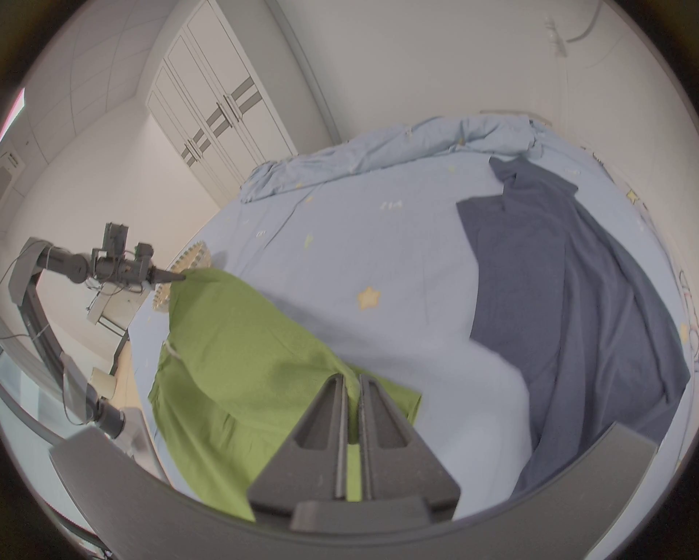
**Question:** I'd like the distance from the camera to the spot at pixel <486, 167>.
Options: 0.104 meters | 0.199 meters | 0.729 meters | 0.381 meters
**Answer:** 0.381 meters

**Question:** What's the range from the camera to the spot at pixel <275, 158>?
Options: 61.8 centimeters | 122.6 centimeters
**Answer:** 122.6 centimeters

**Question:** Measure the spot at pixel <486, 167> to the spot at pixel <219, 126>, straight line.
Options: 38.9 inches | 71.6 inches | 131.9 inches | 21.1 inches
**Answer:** 71.6 inches

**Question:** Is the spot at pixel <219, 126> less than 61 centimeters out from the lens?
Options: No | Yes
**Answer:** No

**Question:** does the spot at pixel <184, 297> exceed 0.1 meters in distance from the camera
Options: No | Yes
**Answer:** Yes

